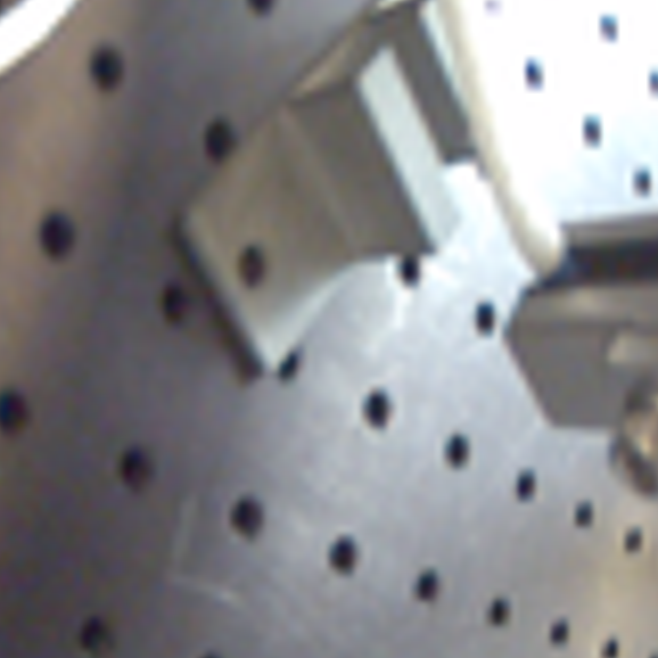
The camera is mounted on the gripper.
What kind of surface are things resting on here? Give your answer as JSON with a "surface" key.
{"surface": "grey metal with a regular pattern of holes"}
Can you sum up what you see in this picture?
A blurry close-up shows an angled metal piece and other hardware against a grey metal surface dotted with rows of dark holes.
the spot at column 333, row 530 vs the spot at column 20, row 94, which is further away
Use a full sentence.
In this photo, of the spot at column 333, row 530 and the spot at column 20, row 94, the more distant one is the spot at column 333, row 530.
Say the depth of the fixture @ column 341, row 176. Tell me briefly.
The fixture @ column 341, row 176 is at a depth of 167mm.
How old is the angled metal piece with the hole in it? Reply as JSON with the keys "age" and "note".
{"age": null, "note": "can't tell its age from a photo"}
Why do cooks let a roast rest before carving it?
Resting helps the meat hold on to its juices when it's cut.
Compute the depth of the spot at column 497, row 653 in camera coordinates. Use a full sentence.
The spot at column 497, row 653 appears at a camera distance of 208mm.
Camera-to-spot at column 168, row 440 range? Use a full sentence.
Along the camera's viewing axis, the spot at column 168, row 440 is 159mm out.
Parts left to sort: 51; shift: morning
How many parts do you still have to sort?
51 parts
